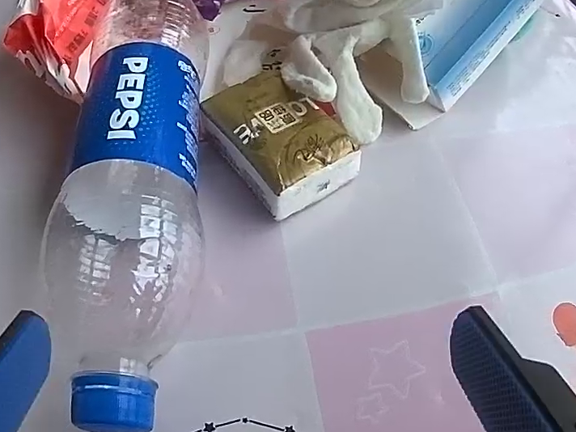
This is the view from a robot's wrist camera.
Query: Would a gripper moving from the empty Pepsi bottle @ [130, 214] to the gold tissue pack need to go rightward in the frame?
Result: yes
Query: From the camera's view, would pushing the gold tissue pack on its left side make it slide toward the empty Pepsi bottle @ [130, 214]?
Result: no
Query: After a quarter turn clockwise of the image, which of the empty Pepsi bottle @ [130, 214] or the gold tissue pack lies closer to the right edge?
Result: the gold tissue pack
